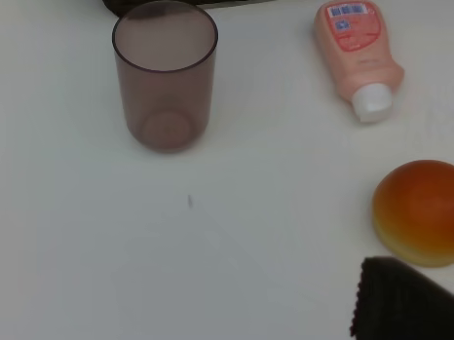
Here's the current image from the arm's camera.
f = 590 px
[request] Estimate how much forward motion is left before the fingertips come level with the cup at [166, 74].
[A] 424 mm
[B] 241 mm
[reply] B
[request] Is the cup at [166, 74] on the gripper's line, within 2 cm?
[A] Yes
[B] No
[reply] B
